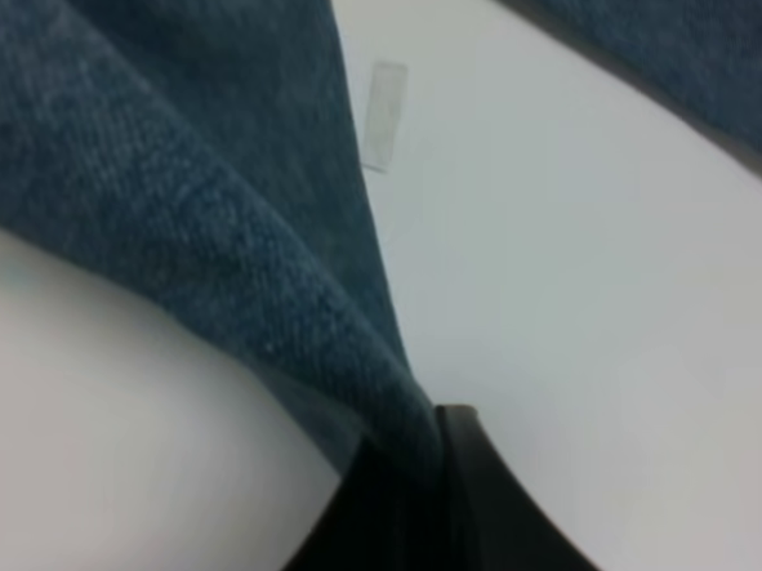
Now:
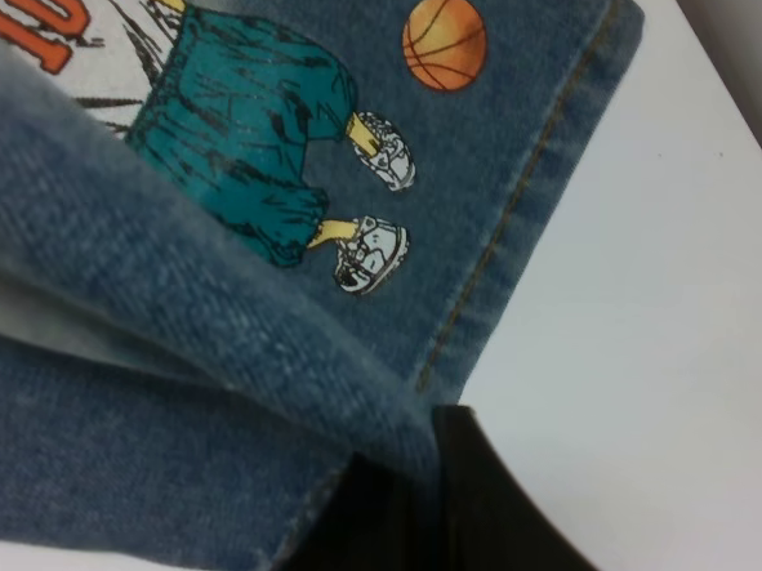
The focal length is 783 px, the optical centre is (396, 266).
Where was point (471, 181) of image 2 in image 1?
out of view
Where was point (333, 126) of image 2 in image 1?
out of view
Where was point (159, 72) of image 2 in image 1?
out of view
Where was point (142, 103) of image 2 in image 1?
out of view
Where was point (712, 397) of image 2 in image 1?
out of view
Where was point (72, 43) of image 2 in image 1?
out of view
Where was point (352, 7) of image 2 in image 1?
out of view
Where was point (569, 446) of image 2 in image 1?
out of view
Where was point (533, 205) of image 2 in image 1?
out of view
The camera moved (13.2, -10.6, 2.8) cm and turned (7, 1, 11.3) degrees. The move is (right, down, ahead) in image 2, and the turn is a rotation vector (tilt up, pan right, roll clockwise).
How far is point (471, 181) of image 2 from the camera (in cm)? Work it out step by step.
Match in image 1: out of view, so can't triangulate
Depth by eye ≈ 25.2 cm
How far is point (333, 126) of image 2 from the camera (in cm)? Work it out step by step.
Match in image 1: out of view, so can't triangulate
Depth by eye ≈ 23.2 cm
